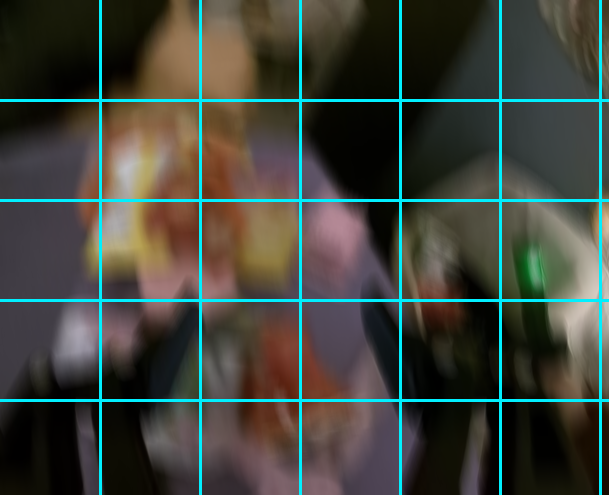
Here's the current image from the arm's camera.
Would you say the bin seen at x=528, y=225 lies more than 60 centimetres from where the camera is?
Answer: no
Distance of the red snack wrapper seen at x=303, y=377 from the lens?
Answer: It's about 16.6 centimetres away.
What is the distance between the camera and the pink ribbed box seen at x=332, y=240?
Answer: 24.8 centimetres from the camera.
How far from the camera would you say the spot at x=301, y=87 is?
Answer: Close to 251.2 centimetres.
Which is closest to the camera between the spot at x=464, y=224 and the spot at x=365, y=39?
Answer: The nearer one is the spot at x=464, y=224.
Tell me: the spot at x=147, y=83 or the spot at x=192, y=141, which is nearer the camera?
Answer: The closer one is the spot at x=192, y=141.
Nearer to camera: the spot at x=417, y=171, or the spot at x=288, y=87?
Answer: The closer one is the spot at x=417, y=171.
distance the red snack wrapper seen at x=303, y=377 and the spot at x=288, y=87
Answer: Just about 261.1 centimetres.
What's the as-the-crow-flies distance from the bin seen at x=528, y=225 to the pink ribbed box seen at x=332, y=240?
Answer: About 32.5 centimetres.
